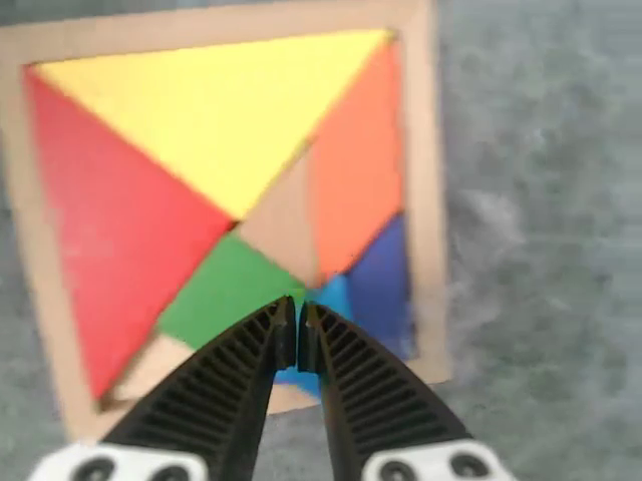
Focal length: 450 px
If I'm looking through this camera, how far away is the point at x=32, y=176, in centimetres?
Estimated at 13.3cm.
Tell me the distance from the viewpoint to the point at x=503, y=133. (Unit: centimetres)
Maybe 14.9cm.
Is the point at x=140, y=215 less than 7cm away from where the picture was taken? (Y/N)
N
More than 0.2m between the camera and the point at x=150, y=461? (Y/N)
N
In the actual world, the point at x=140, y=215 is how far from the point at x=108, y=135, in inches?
About 1.0in, straight-line.
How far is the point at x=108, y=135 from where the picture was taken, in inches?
5.2in or so.
